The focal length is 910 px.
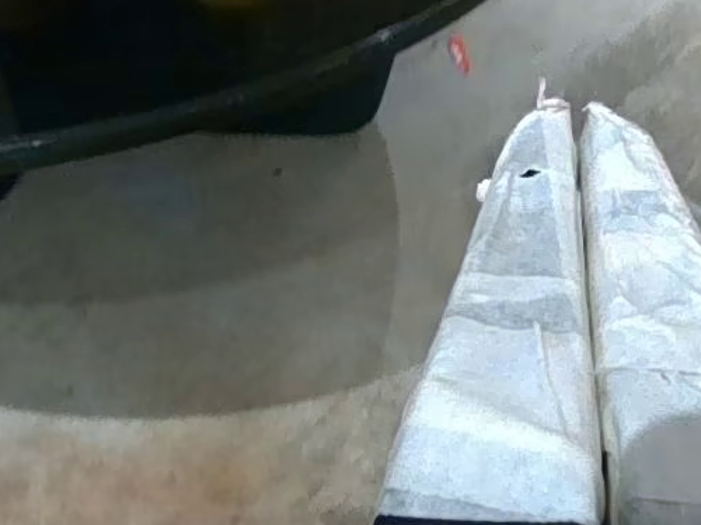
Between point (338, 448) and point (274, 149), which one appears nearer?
point (338, 448)

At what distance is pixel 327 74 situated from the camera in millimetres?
453

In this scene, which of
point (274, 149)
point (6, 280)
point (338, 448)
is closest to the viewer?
point (338, 448)

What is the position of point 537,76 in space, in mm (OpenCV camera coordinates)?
(234, -232, 1101)

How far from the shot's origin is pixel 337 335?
869 millimetres

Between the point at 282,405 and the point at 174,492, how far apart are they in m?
0.112

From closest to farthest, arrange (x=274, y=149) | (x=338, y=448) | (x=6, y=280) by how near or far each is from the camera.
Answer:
(x=338, y=448) → (x=6, y=280) → (x=274, y=149)

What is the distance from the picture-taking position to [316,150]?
101.2 centimetres

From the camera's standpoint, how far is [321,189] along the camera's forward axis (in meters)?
0.976

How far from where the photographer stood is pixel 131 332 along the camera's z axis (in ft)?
2.844

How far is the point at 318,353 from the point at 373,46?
17.44 inches

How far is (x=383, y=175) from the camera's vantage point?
99.3 cm

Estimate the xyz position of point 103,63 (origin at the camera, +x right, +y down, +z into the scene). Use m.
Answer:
(-0.115, -0.095, 0.443)

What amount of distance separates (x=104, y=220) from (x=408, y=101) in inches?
14.31

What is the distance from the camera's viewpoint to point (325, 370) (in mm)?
846

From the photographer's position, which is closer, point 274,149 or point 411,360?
point 411,360

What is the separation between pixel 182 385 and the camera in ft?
2.745

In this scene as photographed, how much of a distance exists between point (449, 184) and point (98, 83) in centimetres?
59.7

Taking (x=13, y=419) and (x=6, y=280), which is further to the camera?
(x=6, y=280)

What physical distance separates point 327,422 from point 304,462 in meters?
0.041

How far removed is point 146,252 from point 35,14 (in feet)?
1.552

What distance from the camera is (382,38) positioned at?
1.524 feet

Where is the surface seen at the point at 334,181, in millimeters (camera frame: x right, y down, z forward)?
(-15, -87, 985)
